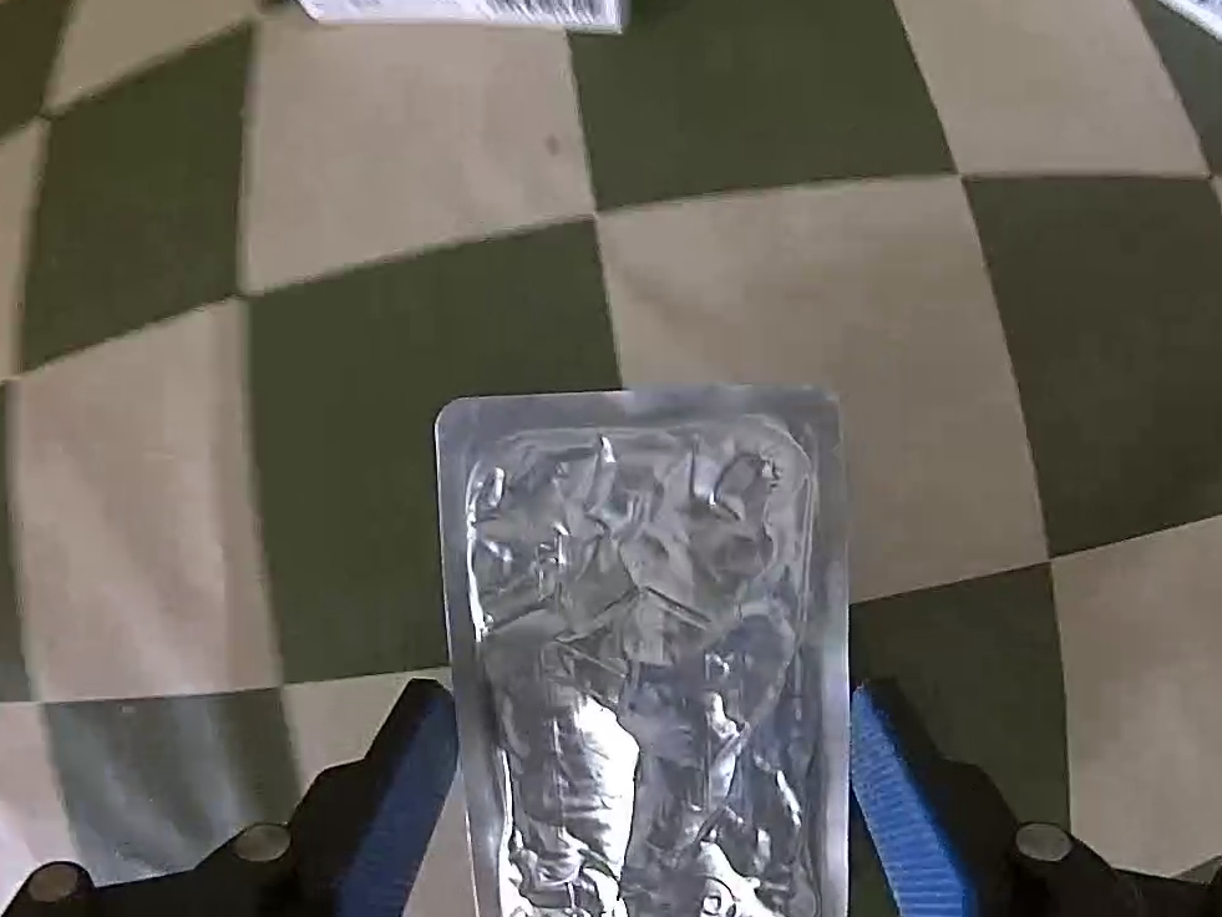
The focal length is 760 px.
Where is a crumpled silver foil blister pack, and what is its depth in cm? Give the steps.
Position in the image: (650, 705)
Edge pixels: (456, 719), (848, 704)
Apparent size = √((848 - 456)² + (719 - 704)²) = 392 px
True size ≈ 6.0 cm
Distance from the camera = focal length · true size / apparent size = 760 · 6.0 / 392 = 11.6 cm
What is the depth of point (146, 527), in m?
0.13
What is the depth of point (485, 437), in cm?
11.5
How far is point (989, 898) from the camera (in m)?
0.07
